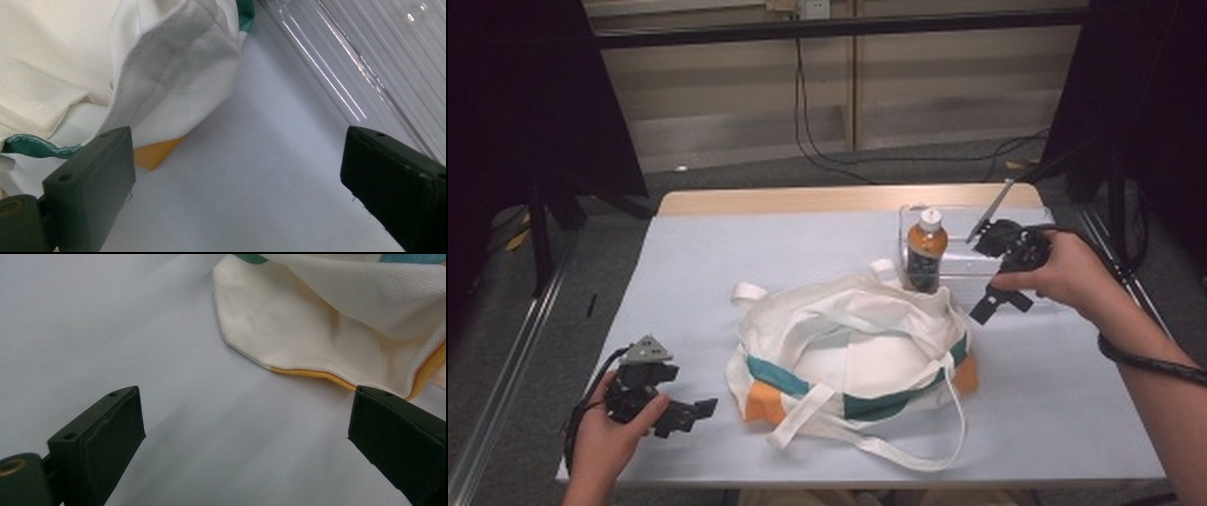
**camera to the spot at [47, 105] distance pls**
approx. 142 mm

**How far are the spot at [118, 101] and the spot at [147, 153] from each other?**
approx. 94 mm

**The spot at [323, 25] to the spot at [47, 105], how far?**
approx. 191 mm

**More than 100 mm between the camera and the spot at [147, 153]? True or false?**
true

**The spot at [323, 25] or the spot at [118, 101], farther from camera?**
the spot at [323, 25]

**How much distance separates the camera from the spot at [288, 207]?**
approx. 206 mm

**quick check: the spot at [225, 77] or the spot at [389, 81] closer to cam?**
the spot at [225, 77]

